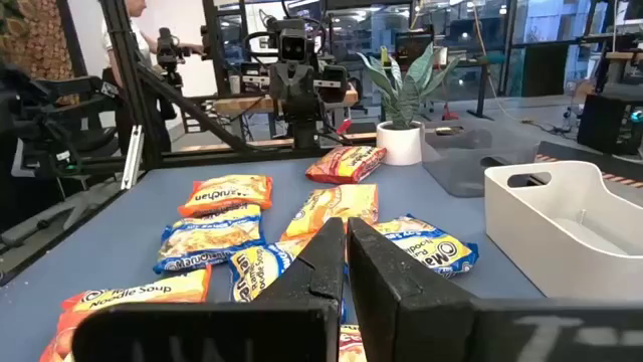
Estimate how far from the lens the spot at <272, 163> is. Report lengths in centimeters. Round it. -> about 74 centimeters
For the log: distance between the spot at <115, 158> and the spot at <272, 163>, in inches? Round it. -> about 15 inches
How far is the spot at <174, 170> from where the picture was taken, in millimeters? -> about 745 millimeters
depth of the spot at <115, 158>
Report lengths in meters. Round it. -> about 0.77 meters
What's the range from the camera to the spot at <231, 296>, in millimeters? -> about 334 millimeters
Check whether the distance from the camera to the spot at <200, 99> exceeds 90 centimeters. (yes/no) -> yes
